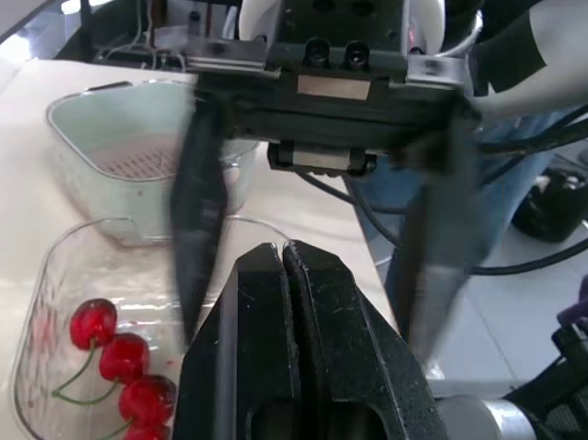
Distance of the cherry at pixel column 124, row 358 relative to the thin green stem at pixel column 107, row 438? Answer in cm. 4.3 cm
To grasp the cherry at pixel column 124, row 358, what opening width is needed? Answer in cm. 2.7 cm
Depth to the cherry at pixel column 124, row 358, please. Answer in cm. 26.8 cm
